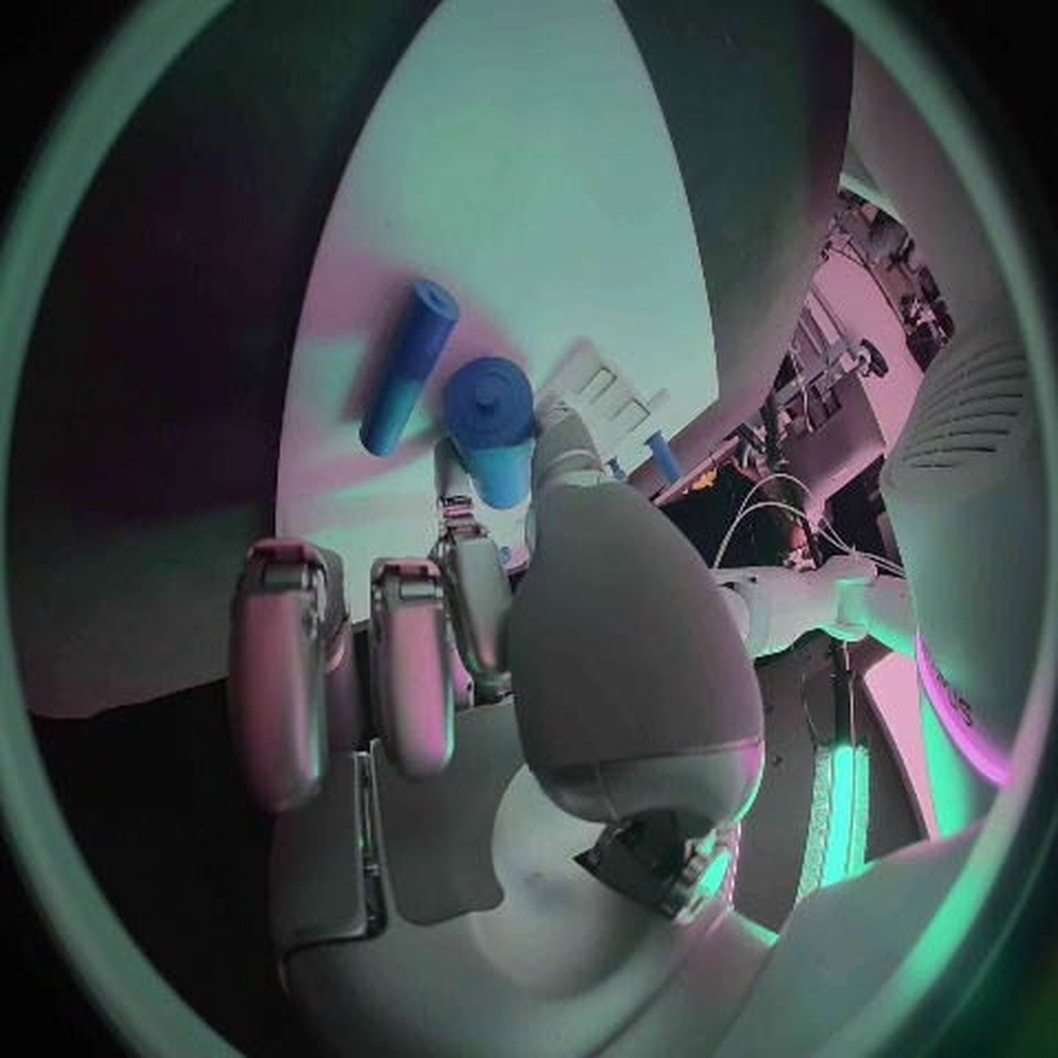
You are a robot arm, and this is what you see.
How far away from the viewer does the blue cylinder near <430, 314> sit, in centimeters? 6.5 centimeters from the camera.
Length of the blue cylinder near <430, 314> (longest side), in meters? Somewhere around 0.047 meters.
